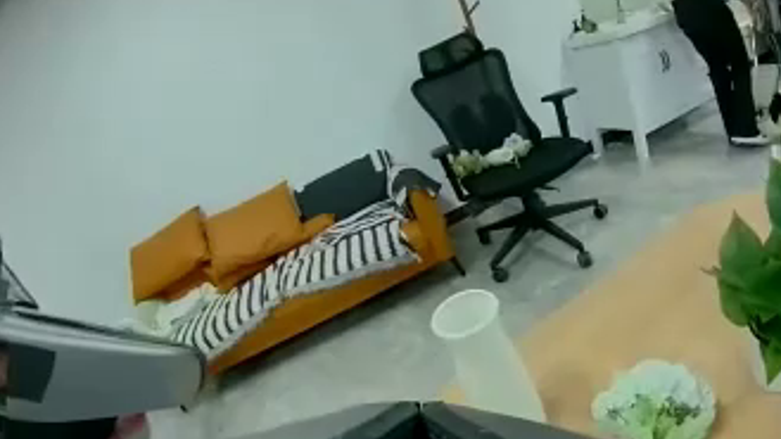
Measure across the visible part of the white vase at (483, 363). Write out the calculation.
Real size ≈ 7.5 cm
Endpoints: (457, 375), (516, 349)
Apparent size = sqrt((516 - 457)^2 + (375 - 349)^2) = 64 px
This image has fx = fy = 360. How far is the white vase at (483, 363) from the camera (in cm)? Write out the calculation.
Distance from the camera = focal length * real size / apparent size = 360 * 7.5 / 64 = 42.2 cm
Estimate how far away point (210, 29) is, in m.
1.637
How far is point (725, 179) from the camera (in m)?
1.452
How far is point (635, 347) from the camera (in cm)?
50.4
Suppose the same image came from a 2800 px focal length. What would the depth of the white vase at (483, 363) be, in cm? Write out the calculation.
Distance from the camera = focal length * real size / apparent size = 2800 * 7.5 / 64 = 328.1 cm
